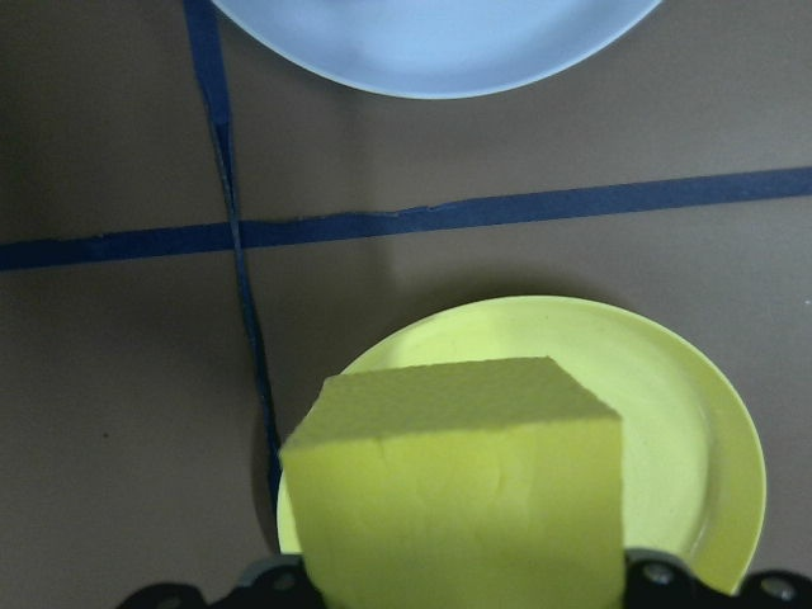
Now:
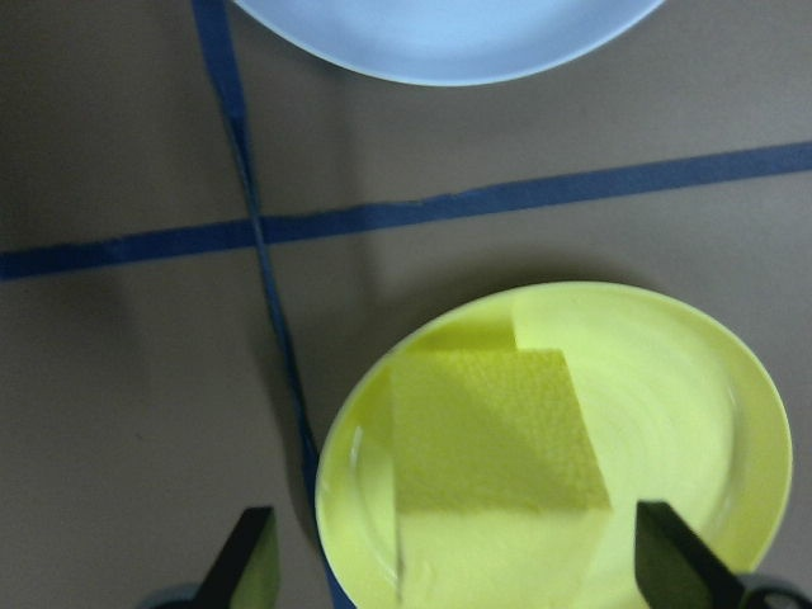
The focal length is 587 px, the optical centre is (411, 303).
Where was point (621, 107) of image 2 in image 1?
[595, 128]
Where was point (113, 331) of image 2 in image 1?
[87, 328]
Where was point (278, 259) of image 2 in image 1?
[255, 263]
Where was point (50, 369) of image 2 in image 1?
[22, 364]
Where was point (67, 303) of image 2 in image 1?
[44, 298]
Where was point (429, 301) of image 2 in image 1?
[403, 312]
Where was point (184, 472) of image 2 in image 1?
[150, 477]
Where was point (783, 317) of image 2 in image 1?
[757, 345]
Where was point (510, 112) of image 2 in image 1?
[487, 128]
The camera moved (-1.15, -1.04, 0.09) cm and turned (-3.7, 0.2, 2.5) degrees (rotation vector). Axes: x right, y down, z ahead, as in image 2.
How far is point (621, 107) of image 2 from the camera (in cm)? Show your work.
Same point in image 1: (595, 128)
Lens distortion: small
Corrected for the turn = (595, 128) rotated by (3.7, -0.2, -2.5) degrees = (588, 78)
Disparity in x = 588 - 621 = -33 px
Pixels from centre = 588 - 411 = 177 px
Depth = (focal length * move right - pixels from centre * move ahead) / disparity = (587 * (-1.15) - 177 * 0.09) / (-33) = (-675.05 - 15.93) / (-33) = -690.98 / (-33) = 20.9 cm
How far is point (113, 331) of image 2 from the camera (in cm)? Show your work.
Same point in image 1: (87, 328)
Lens distortion: small
Corrected for the turn = (87, 328) rotated by (3.7, -0.2, -2.5) degrees = (85, 304)
Disparity in x = 85 - 113 = -28 px
Pixels from centre = 85 - 411 = -326 px
Depth = (focal length * move right - pixels from centre * move ahead) / disparity = (587 * (-1.15) - (-326) * 0.09) / (-28) = (-675.05 - (-29.34)) / (-28) = -645.71 / (-28) = 23.1 cm
